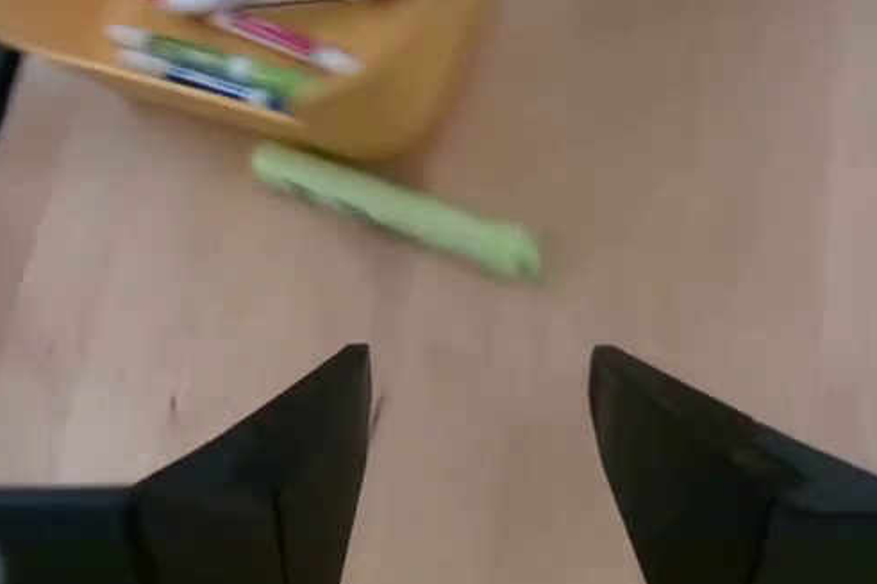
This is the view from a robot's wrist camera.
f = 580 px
Operator: Check the distance from my fingertips to the yellow bin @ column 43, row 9. Round it. Tell me briefly.
Robot: It's 27 centimetres.
Operator: Check the distance from my fingertips to the light green marker @ column 488, row 241. Round it. Tell me briefly.
Robot: It's 11 centimetres.
